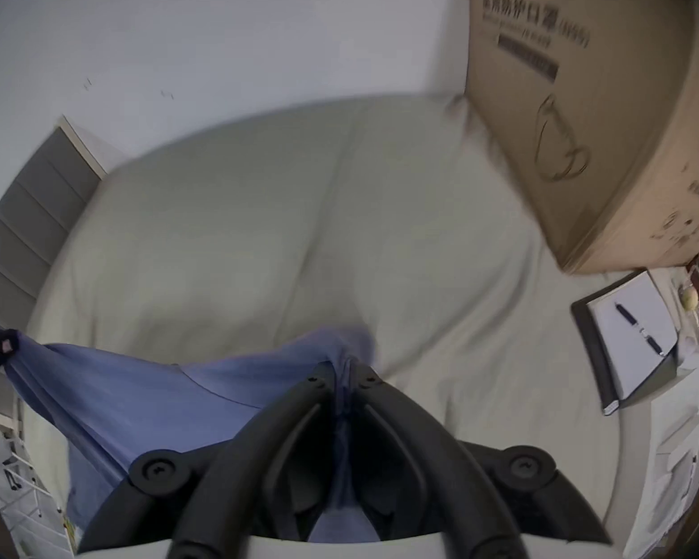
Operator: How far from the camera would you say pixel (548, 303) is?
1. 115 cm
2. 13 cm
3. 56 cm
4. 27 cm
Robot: 4. 27 cm
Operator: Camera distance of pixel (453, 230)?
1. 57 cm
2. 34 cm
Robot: 2. 34 cm
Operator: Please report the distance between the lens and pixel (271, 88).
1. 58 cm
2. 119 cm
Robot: 1. 58 cm
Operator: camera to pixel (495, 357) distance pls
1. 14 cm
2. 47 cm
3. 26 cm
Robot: 3. 26 cm
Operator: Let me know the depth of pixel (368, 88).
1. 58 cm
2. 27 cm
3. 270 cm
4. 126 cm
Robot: 1. 58 cm
